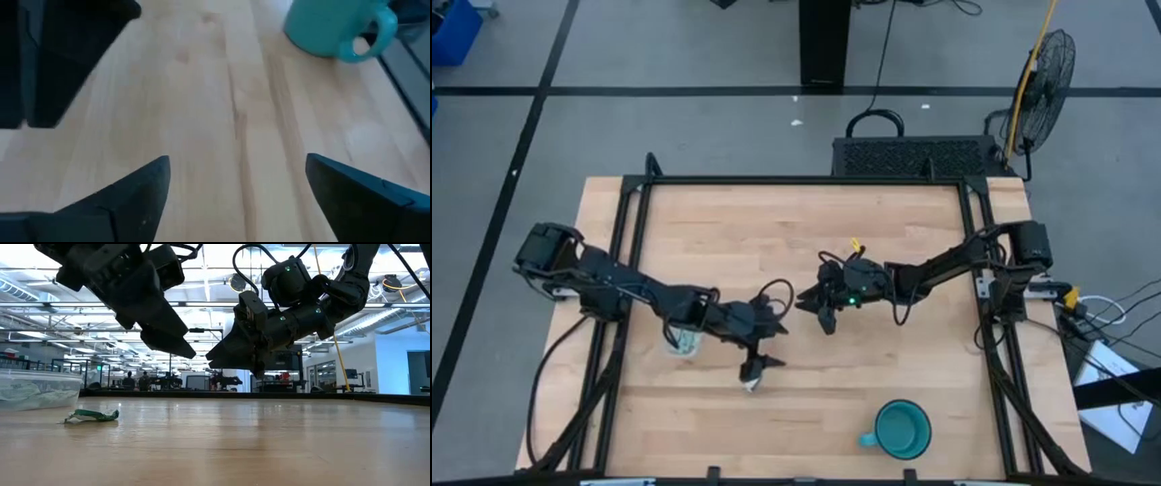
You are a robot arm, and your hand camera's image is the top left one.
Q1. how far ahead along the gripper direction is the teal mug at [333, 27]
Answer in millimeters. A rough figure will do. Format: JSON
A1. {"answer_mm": 183}

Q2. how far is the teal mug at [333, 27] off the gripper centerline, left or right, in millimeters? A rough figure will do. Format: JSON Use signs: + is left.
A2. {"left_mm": -128}

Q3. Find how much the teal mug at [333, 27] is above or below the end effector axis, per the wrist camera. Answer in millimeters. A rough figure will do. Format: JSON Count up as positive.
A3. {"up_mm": 75}

